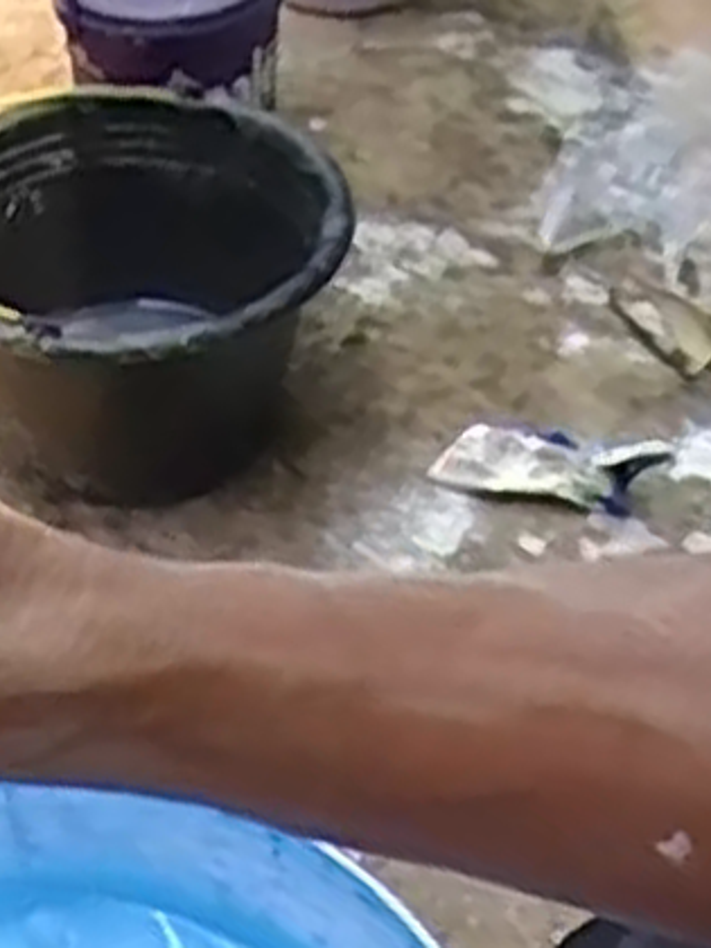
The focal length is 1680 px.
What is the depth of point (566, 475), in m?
1.13
